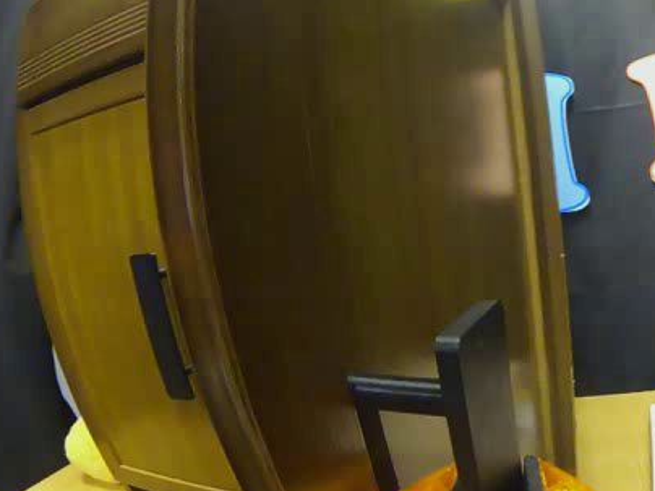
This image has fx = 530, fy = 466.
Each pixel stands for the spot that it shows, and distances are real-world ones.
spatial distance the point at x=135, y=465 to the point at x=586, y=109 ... 1051mm.
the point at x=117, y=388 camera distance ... 543mm.
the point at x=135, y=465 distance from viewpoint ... 583mm.
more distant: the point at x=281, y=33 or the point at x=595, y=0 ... The point at x=595, y=0.
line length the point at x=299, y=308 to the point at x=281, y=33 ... 85mm.
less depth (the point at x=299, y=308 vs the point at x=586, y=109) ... The point at x=299, y=308.
